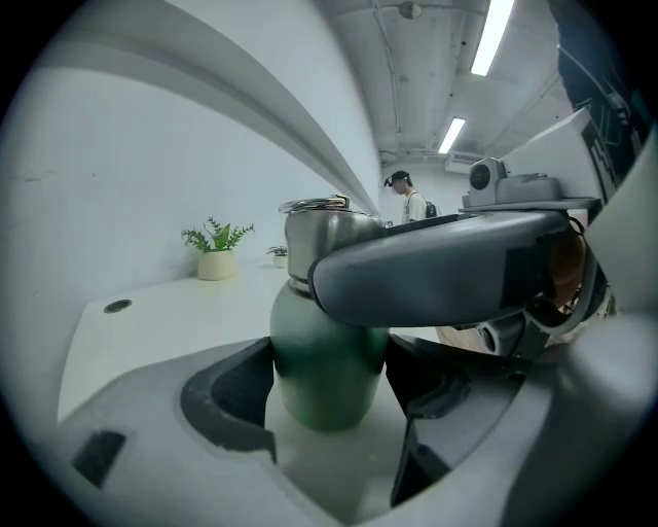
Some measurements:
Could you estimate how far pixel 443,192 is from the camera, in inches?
139.4 inches
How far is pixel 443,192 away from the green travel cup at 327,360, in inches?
202.1 inches
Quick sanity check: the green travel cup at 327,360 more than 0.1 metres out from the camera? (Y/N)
N
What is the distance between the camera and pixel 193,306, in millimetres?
229 millimetres
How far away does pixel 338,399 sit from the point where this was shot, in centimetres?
6.4 centimetres
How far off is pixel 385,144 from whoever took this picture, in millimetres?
2990 millimetres
